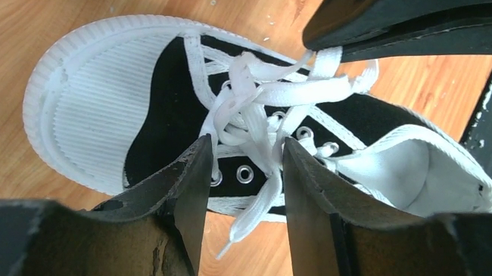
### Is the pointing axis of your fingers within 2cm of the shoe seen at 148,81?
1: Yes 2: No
2

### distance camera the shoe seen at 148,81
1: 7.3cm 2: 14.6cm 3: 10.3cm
2

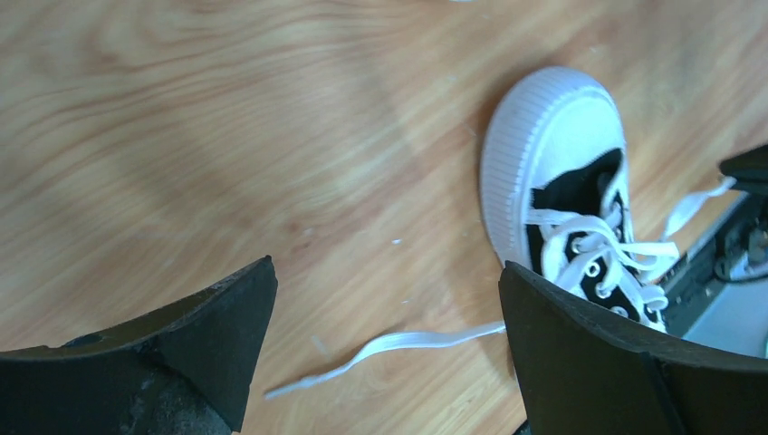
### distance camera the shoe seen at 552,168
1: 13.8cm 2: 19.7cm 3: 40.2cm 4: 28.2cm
2

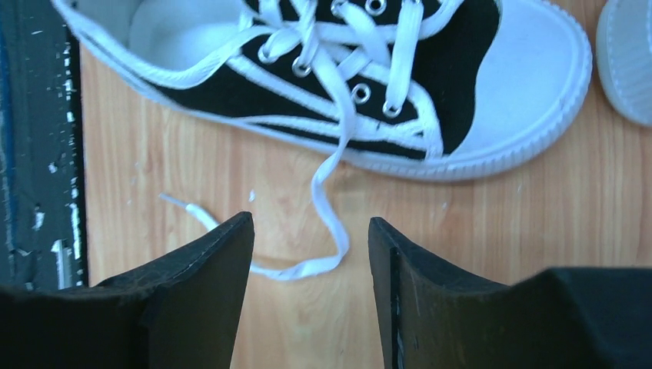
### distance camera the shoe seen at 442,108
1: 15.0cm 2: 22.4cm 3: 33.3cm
1

